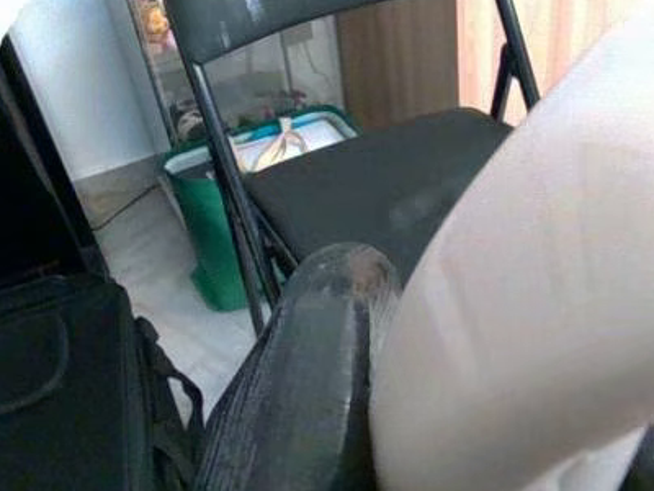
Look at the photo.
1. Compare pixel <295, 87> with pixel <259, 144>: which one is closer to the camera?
pixel <259, 144>
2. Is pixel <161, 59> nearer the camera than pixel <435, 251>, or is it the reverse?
pixel <435, 251>
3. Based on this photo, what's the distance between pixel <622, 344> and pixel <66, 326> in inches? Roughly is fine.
38 inches
